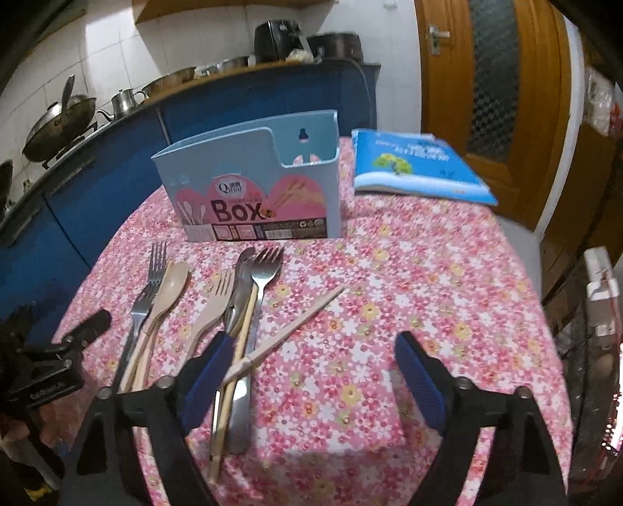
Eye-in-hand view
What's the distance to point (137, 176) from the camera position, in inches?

About 18.8 inches

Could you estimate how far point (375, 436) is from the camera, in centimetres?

About 10.9 centimetres

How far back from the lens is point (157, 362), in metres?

About 0.154 metres

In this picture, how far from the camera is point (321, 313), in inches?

About 6.8 inches

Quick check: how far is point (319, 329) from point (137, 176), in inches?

About 25.2 inches

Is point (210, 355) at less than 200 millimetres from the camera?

Yep

